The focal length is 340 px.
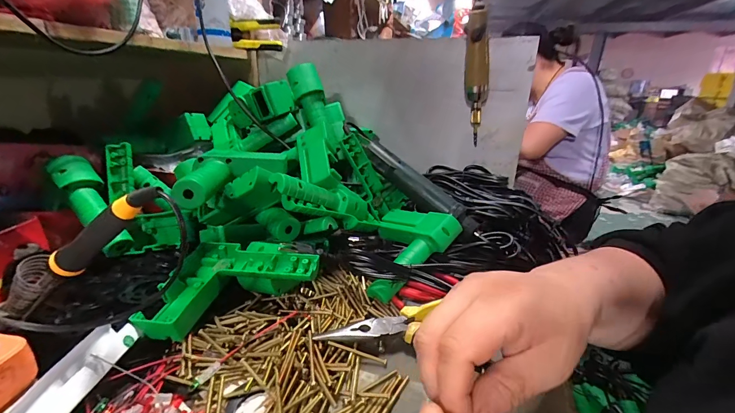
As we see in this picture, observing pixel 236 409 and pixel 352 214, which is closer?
pixel 236 409

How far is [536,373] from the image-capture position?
177mm

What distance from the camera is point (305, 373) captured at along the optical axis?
0.941ft

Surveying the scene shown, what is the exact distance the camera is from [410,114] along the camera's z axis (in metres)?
0.744

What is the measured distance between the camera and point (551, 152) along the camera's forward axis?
1.114 metres

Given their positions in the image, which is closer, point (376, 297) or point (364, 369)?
point (364, 369)

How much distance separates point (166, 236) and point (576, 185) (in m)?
1.222

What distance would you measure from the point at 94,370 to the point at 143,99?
48.5 centimetres

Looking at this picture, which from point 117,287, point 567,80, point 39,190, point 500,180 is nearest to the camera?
point 117,287

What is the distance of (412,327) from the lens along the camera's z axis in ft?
1.078

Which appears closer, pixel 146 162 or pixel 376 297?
pixel 376 297

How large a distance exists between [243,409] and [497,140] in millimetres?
596

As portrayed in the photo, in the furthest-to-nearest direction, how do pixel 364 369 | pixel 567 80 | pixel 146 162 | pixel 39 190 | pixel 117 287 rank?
1. pixel 567 80
2. pixel 146 162
3. pixel 39 190
4. pixel 117 287
5. pixel 364 369

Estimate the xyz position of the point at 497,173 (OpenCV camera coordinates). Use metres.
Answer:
(0.253, -0.065, 0.662)

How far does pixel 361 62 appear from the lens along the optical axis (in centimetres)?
68.3

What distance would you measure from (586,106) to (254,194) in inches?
46.12

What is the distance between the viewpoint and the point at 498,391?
173mm

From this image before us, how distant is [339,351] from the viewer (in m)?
0.315

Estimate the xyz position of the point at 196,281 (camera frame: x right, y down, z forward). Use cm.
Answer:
(-18.6, 8.1, 36.7)

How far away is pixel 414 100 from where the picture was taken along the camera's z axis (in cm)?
70.8

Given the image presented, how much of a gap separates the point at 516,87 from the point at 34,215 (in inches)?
30.05

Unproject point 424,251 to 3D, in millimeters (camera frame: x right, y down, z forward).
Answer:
(73, 58, 437)

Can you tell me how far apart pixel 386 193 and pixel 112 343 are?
15.70 inches
